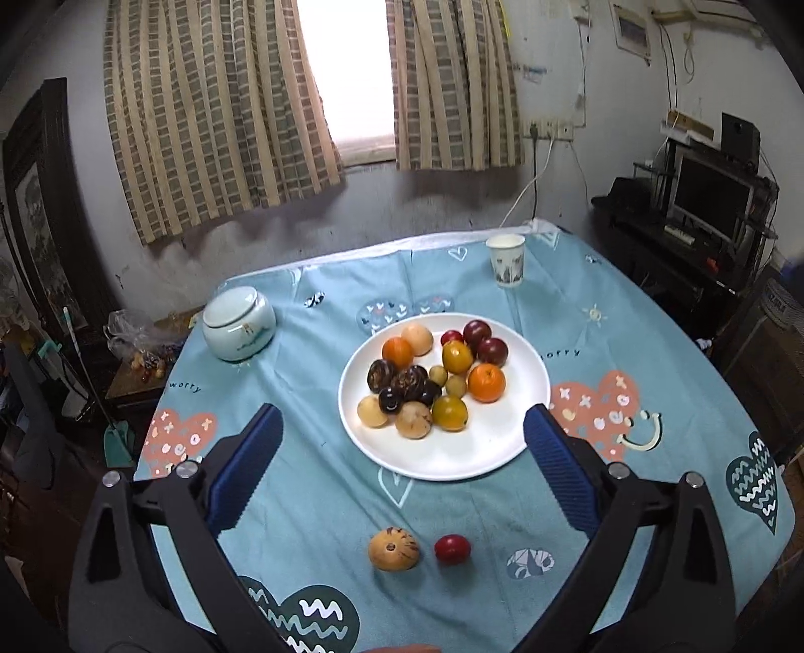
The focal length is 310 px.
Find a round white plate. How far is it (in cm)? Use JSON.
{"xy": [453, 452], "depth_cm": 30.8}
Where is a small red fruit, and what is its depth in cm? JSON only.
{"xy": [453, 549], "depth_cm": 21.3}
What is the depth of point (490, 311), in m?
0.49
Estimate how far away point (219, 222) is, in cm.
101.4
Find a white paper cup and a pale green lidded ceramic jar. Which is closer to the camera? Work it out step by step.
White paper cup: at (505, 260), depth ≈ 50.8 cm
Pale green lidded ceramic jar: at (239, 324), depth ≈ 43.8 cm
Depths: 43.8 < 50.8
Answer: pale green lidded ceramic jar
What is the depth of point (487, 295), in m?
0.53
